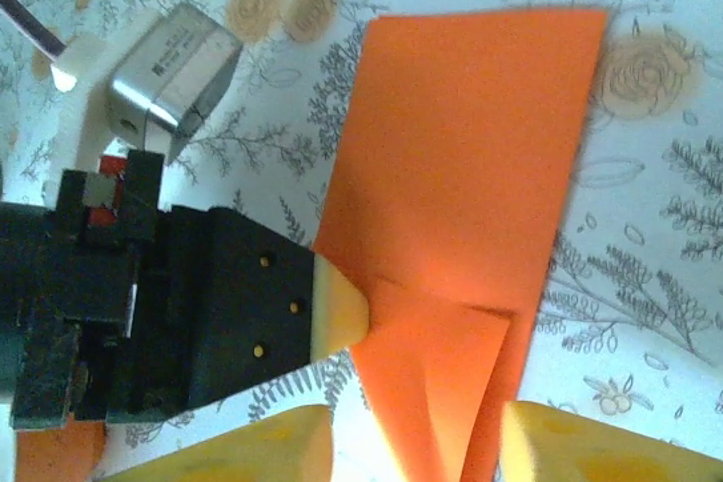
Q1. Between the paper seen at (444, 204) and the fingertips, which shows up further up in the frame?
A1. In the frame, the paper seen at (444, 204) appears further up.

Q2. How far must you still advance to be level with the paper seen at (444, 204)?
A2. 0.104 metres ahead.

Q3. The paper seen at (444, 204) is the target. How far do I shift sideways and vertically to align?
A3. 0.011 metres right and 0.001 metres up should do it.

